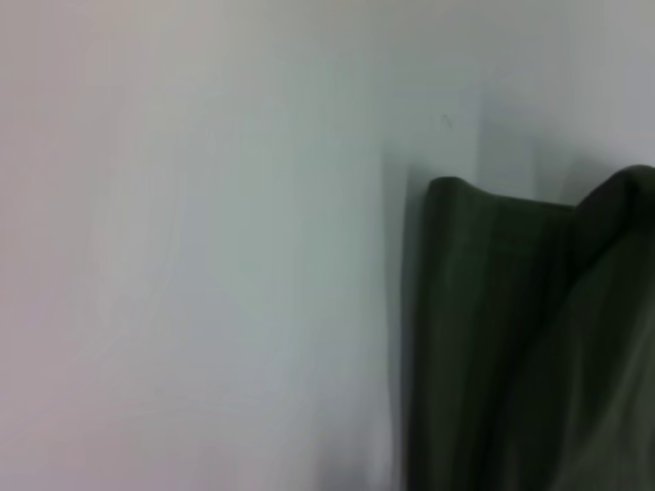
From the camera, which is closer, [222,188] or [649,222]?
[222,188]

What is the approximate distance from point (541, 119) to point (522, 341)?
8.3cm

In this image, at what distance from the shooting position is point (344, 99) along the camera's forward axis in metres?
0.187

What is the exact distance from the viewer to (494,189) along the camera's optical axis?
218 mm

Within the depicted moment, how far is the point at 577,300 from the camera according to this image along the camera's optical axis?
20.9 centimetres

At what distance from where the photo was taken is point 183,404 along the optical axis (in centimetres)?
15.4

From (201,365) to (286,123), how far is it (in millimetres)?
70

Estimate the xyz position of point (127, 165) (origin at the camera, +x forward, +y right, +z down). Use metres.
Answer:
(0.151, -0.047, -0.020)

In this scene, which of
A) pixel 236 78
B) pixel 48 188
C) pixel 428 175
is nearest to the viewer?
pixel 48 188

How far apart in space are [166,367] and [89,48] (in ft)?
0.256

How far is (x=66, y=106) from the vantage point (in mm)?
144

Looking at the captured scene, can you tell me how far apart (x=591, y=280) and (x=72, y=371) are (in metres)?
0.163

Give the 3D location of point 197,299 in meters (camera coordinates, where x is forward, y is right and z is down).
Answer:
(0.157, -0.031, 0.013)

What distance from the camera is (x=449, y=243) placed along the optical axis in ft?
0.658

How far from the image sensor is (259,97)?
0.171 meters

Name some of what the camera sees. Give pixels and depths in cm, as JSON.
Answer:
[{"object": "table", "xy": [205, 256], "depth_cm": 16.0}, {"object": "shirt", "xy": [512, 338], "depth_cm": 21.4}]

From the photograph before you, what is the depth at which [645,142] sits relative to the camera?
0.268 metres
